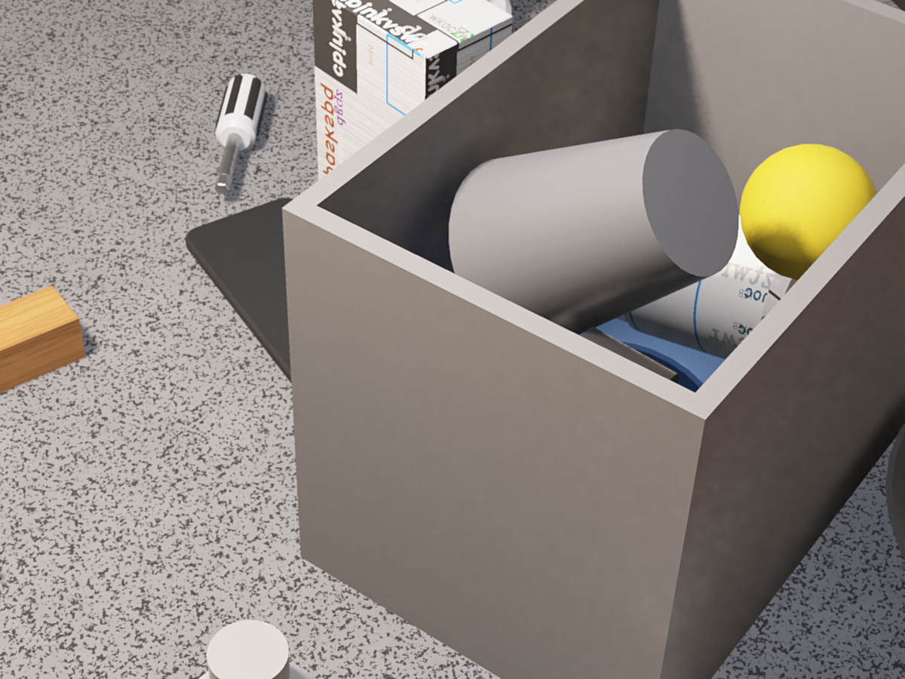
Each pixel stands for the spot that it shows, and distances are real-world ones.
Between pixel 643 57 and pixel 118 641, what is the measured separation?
404mm

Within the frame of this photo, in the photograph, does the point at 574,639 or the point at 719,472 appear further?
the point at 574,639

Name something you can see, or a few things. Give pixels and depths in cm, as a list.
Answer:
- screwdriver (238,123): 108.8 cm
- cup (596,225): 72.6 cm

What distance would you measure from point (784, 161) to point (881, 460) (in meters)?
0.198

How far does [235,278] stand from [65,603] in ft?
0.789

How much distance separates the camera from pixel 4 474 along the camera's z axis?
897mm

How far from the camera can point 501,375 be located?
2.250 feet

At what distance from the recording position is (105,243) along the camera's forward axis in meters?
1.036

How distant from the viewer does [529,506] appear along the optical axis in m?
0.722

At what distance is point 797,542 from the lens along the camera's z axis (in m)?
0.843

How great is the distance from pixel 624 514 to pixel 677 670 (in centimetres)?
10.4

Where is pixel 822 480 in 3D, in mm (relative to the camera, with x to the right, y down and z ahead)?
(177, 67, 829)

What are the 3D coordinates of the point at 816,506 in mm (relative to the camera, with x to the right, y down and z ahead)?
(177, 81, 843)

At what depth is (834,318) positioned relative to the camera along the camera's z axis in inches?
28.32

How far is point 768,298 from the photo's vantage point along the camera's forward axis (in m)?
0.849

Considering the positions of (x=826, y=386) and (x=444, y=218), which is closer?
(x=826, y=386)

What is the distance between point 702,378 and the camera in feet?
3.095

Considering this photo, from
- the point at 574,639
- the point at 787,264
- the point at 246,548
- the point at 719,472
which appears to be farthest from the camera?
the point at 246,548
